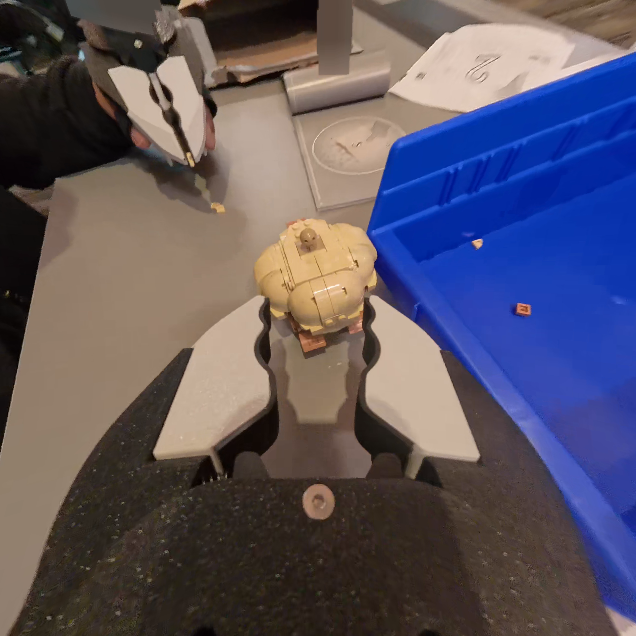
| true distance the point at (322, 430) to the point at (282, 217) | 20 cm |
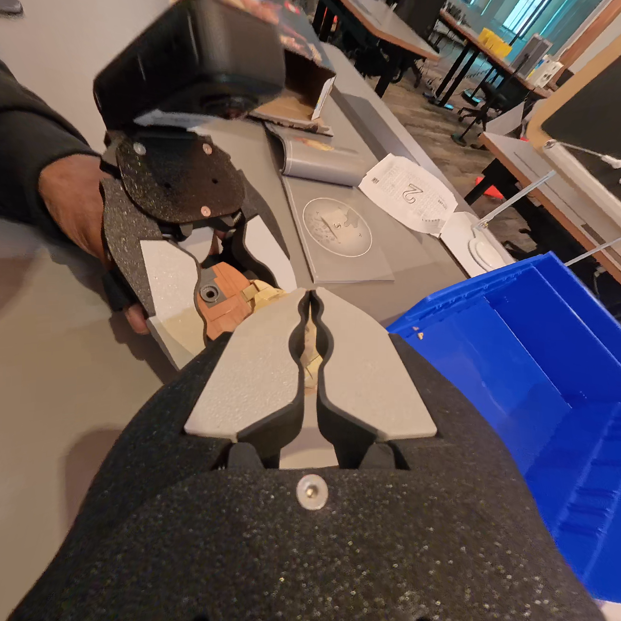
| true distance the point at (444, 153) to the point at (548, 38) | 422 cm |
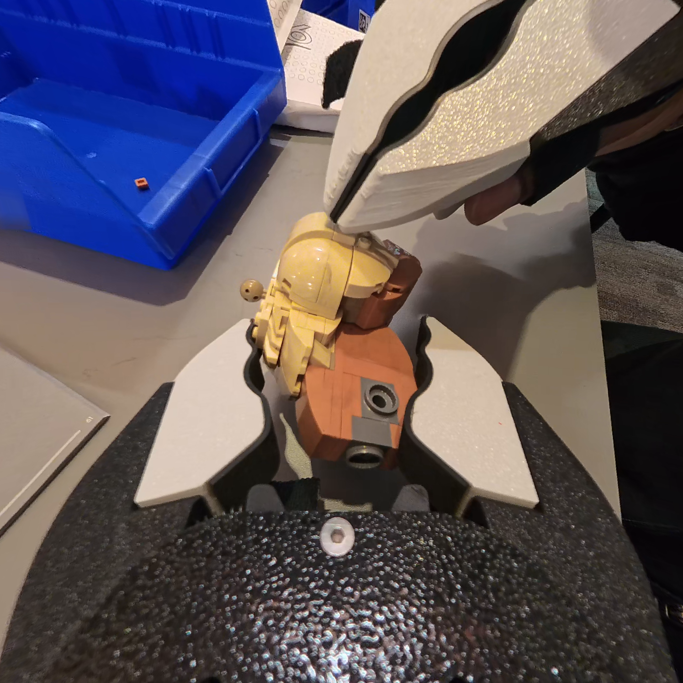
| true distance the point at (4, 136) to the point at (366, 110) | 16 cm |
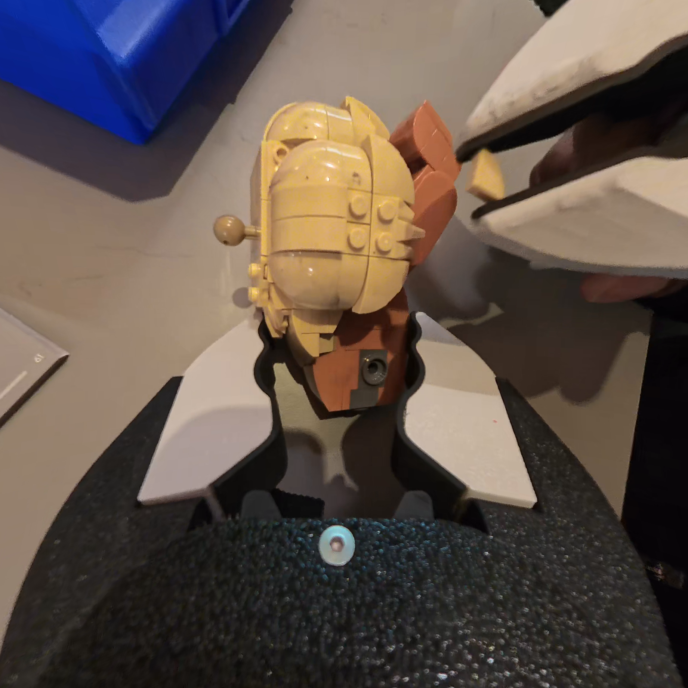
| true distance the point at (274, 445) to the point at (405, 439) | 3 cm |
